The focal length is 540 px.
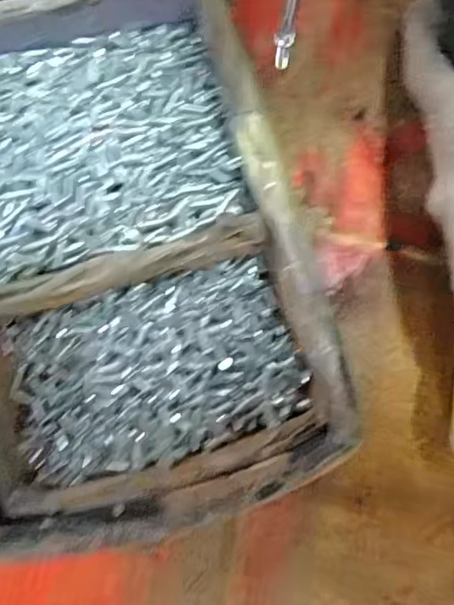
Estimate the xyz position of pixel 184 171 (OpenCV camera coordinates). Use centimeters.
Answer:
(-2.3, -7.1, 28.4)

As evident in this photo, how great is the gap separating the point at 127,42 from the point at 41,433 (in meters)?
0.211

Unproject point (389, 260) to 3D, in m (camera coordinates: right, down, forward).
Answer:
(0.089, -0.024, 0.305)

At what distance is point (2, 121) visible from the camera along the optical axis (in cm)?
26.7

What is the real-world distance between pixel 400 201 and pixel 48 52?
0.703 ft

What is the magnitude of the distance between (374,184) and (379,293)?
0.064 meters

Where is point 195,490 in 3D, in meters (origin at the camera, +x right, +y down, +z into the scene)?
(-0.014, 0.074, 0.225)

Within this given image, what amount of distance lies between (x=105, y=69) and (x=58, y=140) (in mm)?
48

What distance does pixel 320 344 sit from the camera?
0.238m

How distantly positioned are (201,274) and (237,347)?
40 mm

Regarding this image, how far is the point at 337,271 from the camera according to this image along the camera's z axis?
0.303 m

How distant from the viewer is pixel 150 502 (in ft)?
0.732

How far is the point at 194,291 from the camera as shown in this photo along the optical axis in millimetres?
268

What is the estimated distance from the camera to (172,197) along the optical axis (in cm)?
28.3

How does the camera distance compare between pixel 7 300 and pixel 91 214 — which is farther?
pixel 91 214

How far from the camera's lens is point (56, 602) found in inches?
10.36

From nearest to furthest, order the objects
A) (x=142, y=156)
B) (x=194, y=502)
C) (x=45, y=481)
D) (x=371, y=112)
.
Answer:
(x=194, y=502) < (x=45, y=481) < (x=142, y=156) < (x=371, y=112)

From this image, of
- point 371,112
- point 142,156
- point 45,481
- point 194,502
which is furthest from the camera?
point 371,112

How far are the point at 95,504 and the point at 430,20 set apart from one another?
29.9cm

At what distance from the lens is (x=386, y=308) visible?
300 millimetres

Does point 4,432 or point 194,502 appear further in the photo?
point 4,432

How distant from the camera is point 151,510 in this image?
0.725ft

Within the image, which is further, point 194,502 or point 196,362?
point 196,362
